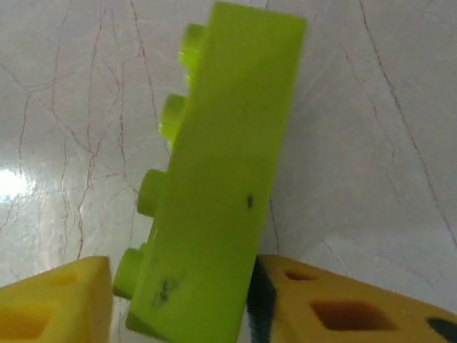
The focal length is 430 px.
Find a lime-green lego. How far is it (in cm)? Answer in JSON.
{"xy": [186, 280], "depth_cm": 7.8}
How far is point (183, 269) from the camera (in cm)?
7.9
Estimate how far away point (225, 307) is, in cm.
7.8
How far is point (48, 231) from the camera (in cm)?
10.9
